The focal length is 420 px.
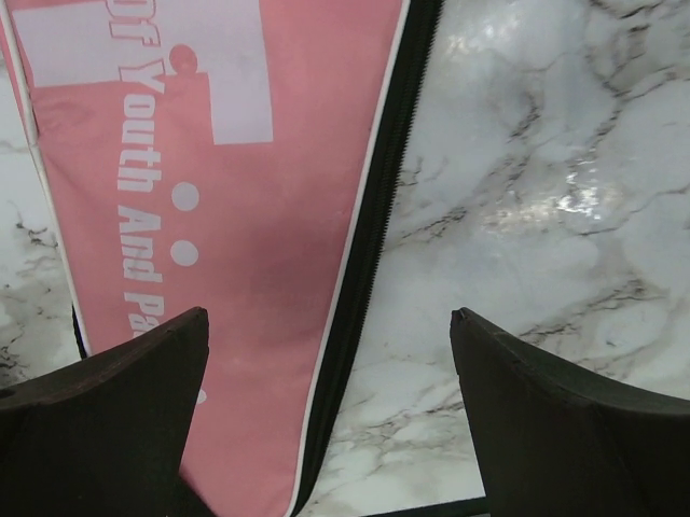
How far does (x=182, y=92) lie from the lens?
16.8 cm

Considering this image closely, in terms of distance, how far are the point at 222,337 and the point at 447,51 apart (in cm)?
16.1

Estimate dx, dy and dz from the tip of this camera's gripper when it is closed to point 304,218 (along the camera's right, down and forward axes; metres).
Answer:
(-0.011, -0.037, 0.023)

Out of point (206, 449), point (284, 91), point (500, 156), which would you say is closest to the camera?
point (284, 91)

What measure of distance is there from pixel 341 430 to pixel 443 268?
0.109 meters

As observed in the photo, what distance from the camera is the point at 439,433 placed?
9.25 inches

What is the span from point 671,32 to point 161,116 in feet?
0.686

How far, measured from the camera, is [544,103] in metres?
0.179

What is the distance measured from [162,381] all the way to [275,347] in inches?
3.61

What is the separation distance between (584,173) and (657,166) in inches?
1.22

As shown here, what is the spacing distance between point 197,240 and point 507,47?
15.3 centimetres

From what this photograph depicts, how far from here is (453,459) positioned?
240 mm

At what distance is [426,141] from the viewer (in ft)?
0.610

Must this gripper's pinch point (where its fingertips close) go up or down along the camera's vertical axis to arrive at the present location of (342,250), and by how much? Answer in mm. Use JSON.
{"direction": "up", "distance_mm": 24}

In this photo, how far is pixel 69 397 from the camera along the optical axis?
7.4cm

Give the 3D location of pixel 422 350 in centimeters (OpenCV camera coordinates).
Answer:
(3.8, 4.5, 21.9)

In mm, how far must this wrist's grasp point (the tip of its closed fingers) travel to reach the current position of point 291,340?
58

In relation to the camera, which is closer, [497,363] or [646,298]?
[497,363]

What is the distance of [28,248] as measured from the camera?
21.1 centimetres

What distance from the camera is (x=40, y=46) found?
170 mm

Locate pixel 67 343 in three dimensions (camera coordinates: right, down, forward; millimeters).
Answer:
(-153, 43, 228)

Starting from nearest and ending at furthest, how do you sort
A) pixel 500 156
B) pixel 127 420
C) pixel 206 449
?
pixel 127 420 → pixel 500 156 → pixel 206 449

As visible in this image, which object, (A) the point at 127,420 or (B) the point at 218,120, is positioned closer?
(A) the point at 127,420

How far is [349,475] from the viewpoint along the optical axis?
0.811ft

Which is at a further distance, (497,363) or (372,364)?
(372,364)

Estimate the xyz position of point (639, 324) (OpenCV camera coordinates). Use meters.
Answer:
(0.146, 0.031, 0.209)

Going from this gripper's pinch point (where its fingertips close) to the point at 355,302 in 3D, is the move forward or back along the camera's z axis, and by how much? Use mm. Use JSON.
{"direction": "forward", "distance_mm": 48}
